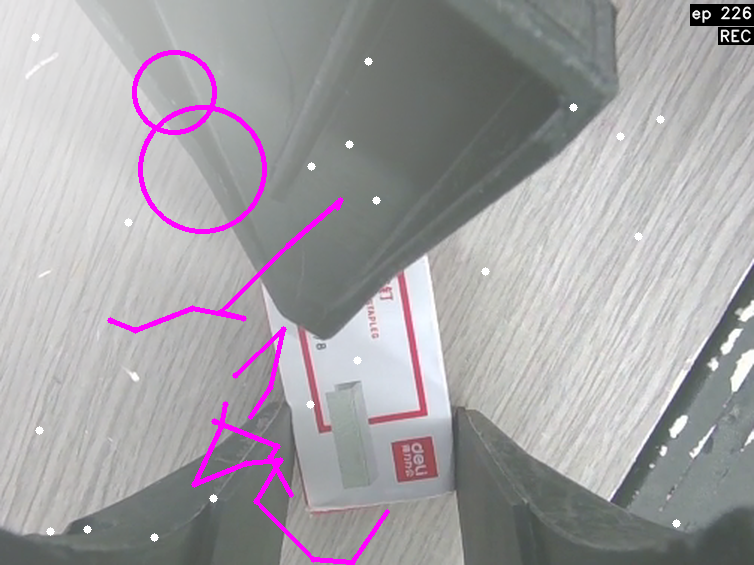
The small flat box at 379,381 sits 13.8 cm from the camera.
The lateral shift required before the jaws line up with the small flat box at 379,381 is 0.2 cm to the right.
